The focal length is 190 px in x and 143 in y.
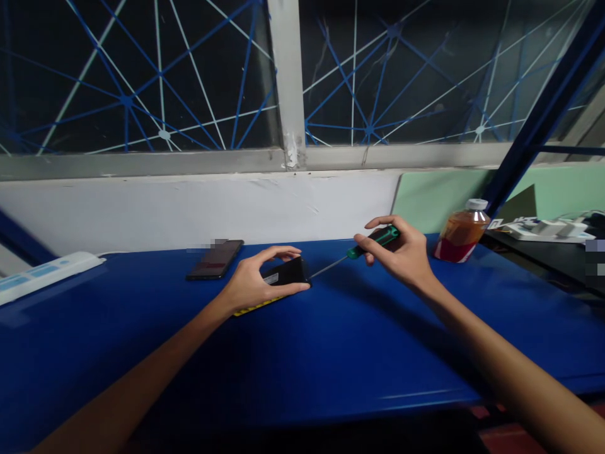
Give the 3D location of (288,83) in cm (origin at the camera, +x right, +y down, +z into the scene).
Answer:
(-2.9, -37.3, 37.3)

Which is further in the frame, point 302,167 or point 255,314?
point 302,167

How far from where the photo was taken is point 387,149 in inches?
19.34

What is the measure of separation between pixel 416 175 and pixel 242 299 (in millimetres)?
477

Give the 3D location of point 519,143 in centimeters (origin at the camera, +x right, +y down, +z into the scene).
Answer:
(44.6, -22.5, 37.2)

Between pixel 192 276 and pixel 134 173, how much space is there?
0.358 m

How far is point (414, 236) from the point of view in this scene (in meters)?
0.231

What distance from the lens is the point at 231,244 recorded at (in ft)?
1.742

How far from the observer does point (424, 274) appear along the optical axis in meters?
0.229

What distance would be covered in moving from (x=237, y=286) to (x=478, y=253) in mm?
714

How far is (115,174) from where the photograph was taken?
0.480 m

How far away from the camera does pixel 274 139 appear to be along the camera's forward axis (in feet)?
1.477

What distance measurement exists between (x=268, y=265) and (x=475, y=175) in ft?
1.814

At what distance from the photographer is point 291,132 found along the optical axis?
428 mm

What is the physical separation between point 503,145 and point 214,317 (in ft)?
2.790

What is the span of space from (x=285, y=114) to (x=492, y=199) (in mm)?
568

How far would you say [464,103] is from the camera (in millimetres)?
440

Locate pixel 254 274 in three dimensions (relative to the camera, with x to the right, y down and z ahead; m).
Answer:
(-0.063, 0.083, 0.262)

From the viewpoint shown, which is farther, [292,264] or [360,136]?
[360,136]

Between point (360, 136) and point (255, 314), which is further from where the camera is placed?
point (360, 136)

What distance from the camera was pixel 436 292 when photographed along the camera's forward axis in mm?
222
